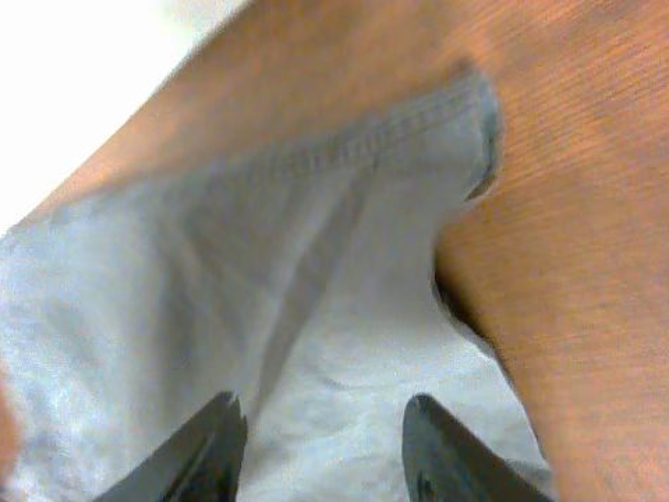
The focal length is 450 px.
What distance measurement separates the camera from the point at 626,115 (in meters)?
0.15

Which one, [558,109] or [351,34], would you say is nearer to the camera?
[558,109]

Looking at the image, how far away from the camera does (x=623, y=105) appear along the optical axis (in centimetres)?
15.2

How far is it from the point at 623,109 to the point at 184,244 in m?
0.24

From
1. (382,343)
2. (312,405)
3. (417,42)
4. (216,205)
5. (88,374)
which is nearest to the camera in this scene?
(417,42)

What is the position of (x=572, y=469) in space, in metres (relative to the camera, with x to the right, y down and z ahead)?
(0.089, 0.082, 0.171)

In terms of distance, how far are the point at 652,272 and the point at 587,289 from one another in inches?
0.79

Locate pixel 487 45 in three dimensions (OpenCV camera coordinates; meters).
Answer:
(0.059, -0.079, 0.175)

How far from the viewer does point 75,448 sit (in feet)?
1.30

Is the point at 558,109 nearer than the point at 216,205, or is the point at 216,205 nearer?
the point at 558,109

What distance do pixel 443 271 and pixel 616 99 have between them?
0.09m

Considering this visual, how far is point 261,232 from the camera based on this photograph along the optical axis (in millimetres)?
248

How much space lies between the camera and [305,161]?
8.94 inches

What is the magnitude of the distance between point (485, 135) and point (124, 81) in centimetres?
23.5

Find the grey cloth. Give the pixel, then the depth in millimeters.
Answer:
[300, 280], 236 millimeters

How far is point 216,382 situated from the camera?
28.2 cm

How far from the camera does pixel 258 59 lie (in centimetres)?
23.9

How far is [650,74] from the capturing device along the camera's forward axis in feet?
0.48
